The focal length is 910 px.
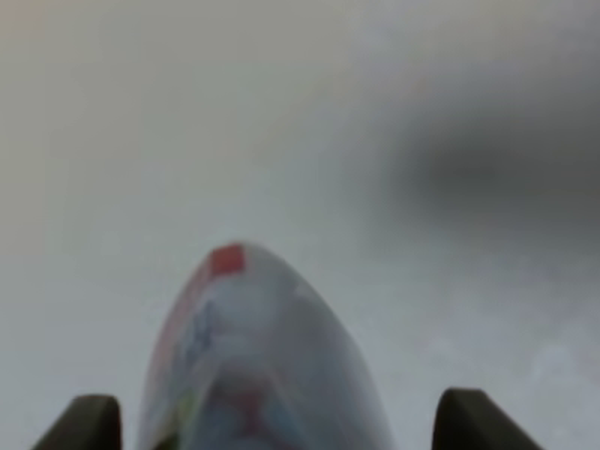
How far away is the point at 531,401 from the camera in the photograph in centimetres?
26.3

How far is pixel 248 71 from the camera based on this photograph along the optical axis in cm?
24.0

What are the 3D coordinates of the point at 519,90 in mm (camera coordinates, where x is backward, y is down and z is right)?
(-249, -36, 58)

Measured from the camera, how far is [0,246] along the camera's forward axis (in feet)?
0.801

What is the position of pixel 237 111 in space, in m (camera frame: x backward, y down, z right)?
(-0.241, -0.030, -0.016)

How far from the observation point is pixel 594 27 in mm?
247

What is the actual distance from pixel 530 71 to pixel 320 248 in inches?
2.86

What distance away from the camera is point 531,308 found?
0.851ft

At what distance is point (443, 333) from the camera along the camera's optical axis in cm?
25.9

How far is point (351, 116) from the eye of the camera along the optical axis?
24.6cm

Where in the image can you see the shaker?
(252,428)

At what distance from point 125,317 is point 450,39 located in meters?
0.115

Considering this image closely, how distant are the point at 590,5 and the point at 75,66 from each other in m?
0.135

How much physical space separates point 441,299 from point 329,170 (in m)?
0.048

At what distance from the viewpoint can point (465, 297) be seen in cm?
25.8
